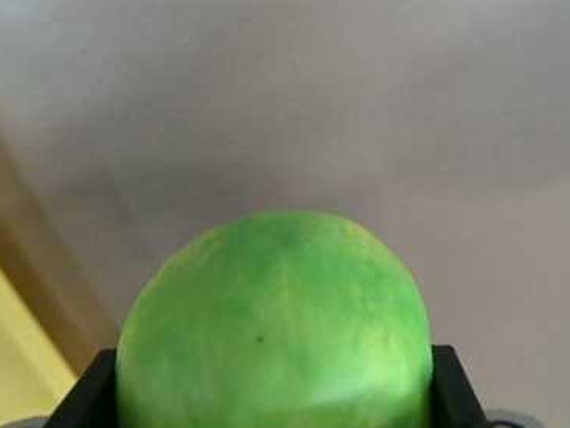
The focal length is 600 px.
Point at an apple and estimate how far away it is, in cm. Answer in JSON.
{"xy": [276, 362], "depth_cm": 12.1}
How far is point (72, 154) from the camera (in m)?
0.284
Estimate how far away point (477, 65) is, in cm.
26.5
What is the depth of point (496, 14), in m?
0.256
